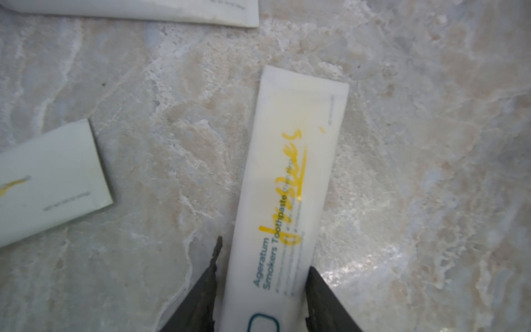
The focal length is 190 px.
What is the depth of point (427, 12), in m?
0.11
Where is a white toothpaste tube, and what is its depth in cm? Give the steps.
Location: (301, 104)
Edges: (240, 198), (321, 212)
Size in pixels = √((321 - 240)² + (212 - 198)²) = 82 px
True size ≈ 4.1 cm
Depth = focal length × true size / size in pixels = 190 × 4.1 / 82 = 9.5 cm
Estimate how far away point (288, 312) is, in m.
0.09
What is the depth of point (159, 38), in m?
0.11
